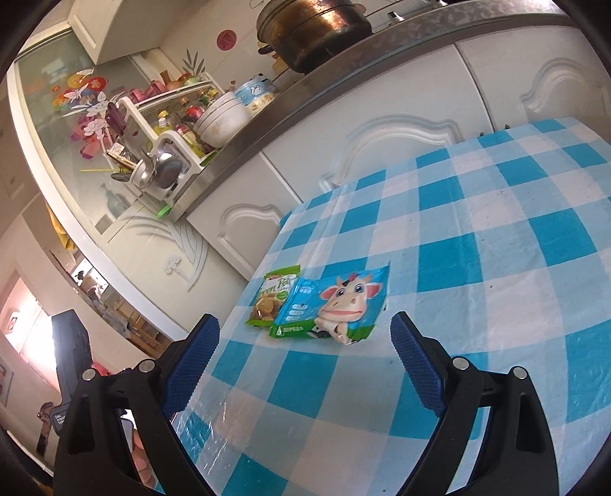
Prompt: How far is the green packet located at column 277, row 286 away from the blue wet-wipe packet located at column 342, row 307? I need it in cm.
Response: 10.6 centimetres

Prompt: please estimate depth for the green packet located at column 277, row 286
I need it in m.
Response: 0.266 metres

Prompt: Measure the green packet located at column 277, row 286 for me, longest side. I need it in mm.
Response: 80 millimetres

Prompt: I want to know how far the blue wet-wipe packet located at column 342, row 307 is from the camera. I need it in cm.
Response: 18.0 centimetres

